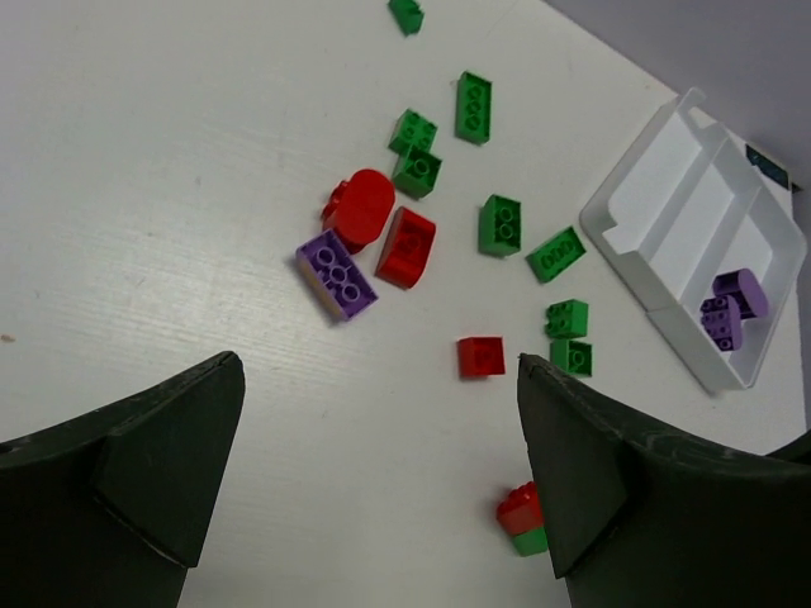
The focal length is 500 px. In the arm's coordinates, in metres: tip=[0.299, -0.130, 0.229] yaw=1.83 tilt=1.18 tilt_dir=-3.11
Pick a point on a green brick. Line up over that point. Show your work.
Green brick: pixel (499, 215)
Going straight down, the gripper lands at: (234, 401)
Gap right in the image: about 0.208 m
Gap up in the image: about 0.165 m
Image right, in the arm's axes = (cos(yaw), sin(yaw)) = (cos(1.83), sin(1.83)) = (-0.256, 0.967)
Image up, in the arm's axes = (-sin(yaw), cos(yaw)) = (-0.967, -0.256)
Move = gap right * image right + gap up * image up = 0.208 * (-0.256, 0.967) + 0.165 * (-0.967, -0.256) = (-0.213, 0.159) m
Target = tip + move = (0.299, -0.130) + (-0.213, 0.159) = (0.086, 0.029) m
Distance to move = sqrt((-0.213)^2 + 0.159^2) = 0.266 m
Lined up before the move (within 0.02 m)? 0.266 >= 0.02, so no
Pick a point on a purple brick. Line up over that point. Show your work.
Purple brick: pixel (327, 266)
Going straight down, the gripper lands at: (234, 401)
Gap right in the image: about 0.054 m
Gap up in the image: about 0.097 m
Image right, in the arm's axes = (cos(yaw), sin(yaw)) = (cos(1.83), sin(1.83)) = (-0.256, 0.967)
Image up, in the arm's axes = (-sin(yaw), cos(yaw)) = (-0.967, -0.256)
Move = gap right * image right + gap up * image up = 0.054 * (-0.256, 0.967) + 0.097 * (-0.967, -0.256) = (-0.108, 0.027) m
Target = tip + move = (0.299, -0.130) + (-0.108, 0.027) = (0.191, -0.103) m
Distance to move = sqrt((-0.108)^2 + 0.027^2) = 0.111 m
Lined up before the move (within 0.02 m)? 0.111 >= 0.02, so no
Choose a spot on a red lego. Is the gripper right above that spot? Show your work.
Red lego: pixel (403, 259)
Going straight down, the gripper lands at: (234, 401)
Gap right in the image: about 0.116 m
Gap up in the image: about 0.112 m
Image right, in the arm's axes = (cos(yaw), sin(yaw)) = (cos(1.83), sin(1.83)) = (-0.256, 0.967)
Image up, in the arm's axes = (-sin(yaw), cos(yaw)) = (-0.967, -0.256)
Move = gap right * image right + gap up * image up = 0.116 * (-0.256, 0.967) + 0.112 * (-0.967, -0.256) = (-0.138, 0.084) m
Target = tip + move = (0.299, -0.130) + (-0.138, 0.084) = (0.161, -0.046) m
Distance to move = sqrt((-0.138)^2 + 0.084^2) = 0.162 m
Lined up (within 0.02 m)? 0.162 >= 0.02, so no
